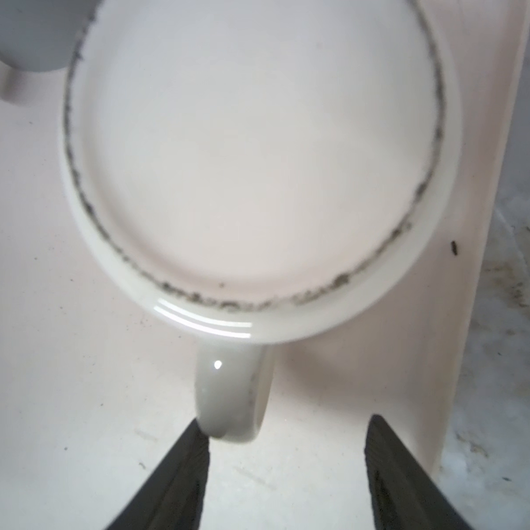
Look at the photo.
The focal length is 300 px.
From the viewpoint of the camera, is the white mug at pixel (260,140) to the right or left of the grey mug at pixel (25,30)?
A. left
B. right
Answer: B
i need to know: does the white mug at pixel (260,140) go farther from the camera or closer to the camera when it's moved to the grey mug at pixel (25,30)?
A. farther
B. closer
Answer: A
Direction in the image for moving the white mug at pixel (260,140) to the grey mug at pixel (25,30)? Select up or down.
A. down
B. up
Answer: B
